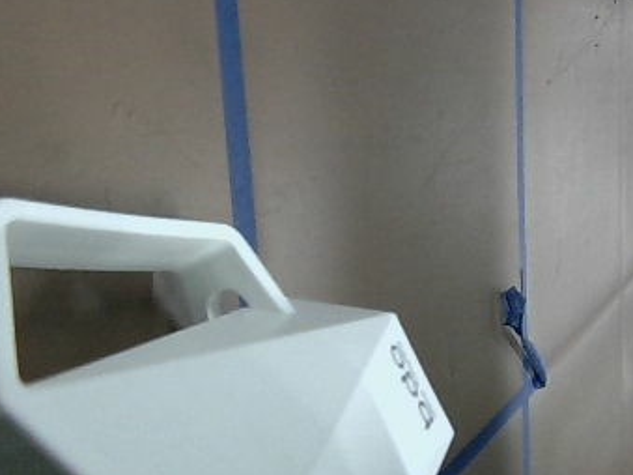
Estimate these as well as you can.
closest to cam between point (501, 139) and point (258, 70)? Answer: point (258, 70)
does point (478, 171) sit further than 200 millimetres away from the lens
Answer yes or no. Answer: yes
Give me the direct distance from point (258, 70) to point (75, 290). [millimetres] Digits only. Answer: 87
